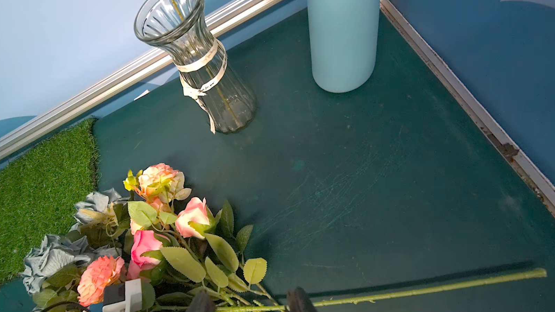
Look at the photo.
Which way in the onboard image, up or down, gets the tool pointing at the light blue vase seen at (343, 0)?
Up
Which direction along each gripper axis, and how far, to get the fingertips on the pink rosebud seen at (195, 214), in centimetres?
8.5 cm to the left / 12.8 cm down / 24.3 cm forward
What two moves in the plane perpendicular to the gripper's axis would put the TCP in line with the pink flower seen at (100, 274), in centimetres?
20.2 cm to the left / 16.6 cm down
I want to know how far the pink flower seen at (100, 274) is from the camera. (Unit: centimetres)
31.6 cm
